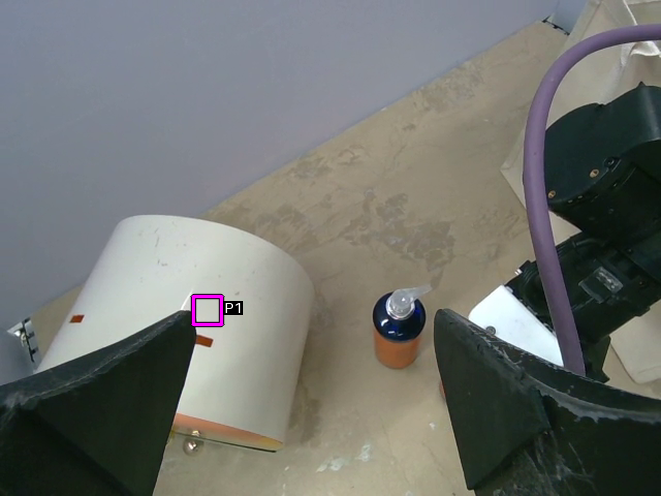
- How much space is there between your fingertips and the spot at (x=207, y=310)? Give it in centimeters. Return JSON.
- {"answer_cm": 21.0}
